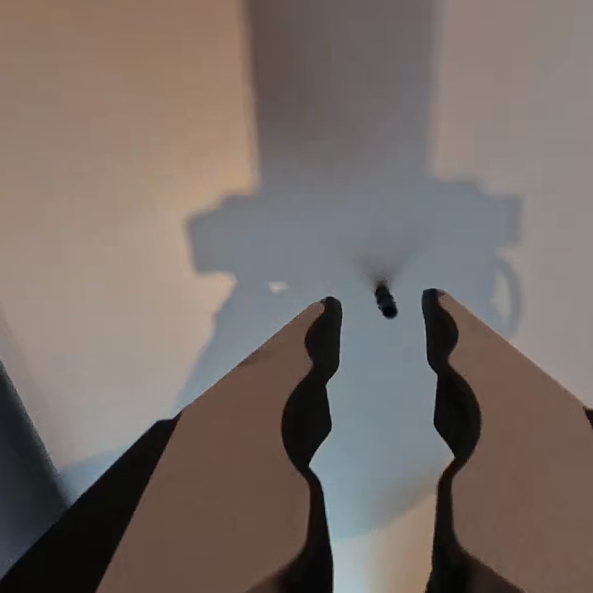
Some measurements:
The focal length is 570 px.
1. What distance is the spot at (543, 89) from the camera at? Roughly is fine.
Roughly 16cm.
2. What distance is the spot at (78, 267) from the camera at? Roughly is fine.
Roughly 18cm.
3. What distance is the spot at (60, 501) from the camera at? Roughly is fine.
Roughly 19cm.
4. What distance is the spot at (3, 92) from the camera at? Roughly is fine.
Roughly 16cm.
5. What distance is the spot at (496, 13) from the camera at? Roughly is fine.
Roughly 15cm.
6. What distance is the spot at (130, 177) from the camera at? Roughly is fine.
Roughly 17cm.
